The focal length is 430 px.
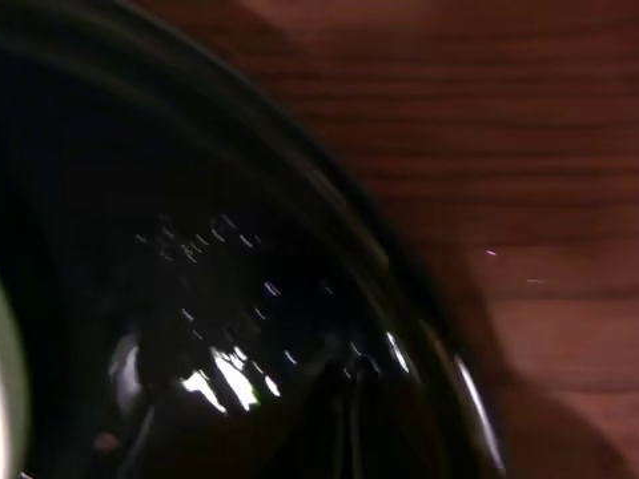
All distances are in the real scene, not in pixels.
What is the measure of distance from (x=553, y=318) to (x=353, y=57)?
9.4 centimetres

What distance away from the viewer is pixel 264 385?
0.124 metres

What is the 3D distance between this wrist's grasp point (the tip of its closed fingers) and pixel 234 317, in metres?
0.041

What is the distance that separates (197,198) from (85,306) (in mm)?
47

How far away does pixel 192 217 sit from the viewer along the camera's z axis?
0.119 metres

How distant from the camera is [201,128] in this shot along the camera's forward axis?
0.116 meters

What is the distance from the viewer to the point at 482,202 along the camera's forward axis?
0.119 m

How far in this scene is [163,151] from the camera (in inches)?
4.62

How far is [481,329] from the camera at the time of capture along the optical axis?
126mm

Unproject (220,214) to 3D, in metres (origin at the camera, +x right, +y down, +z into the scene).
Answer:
(-0.027, -0.007, 0.118)

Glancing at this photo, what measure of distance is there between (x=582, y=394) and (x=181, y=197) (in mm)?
132

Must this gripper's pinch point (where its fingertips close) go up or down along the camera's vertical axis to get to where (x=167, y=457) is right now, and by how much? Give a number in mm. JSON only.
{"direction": "down", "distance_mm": 31}

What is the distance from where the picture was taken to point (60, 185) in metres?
0.123

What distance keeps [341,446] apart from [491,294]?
77 mm

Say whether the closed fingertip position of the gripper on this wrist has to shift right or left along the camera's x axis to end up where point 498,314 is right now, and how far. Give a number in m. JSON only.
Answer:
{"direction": "right", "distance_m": 0.048}

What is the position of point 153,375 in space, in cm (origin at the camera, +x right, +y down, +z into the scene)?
(-4.8, 4.0, 12.8)

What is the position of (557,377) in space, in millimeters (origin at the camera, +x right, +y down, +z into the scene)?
(72, 42, 127)

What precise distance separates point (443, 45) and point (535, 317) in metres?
0.082

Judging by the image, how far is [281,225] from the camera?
117mm

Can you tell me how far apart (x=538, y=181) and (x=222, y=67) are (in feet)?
0.301

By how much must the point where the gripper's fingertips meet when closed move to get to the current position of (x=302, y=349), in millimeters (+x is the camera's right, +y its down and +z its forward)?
(-9, -4, 26)

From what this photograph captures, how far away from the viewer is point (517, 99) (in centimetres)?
11.4
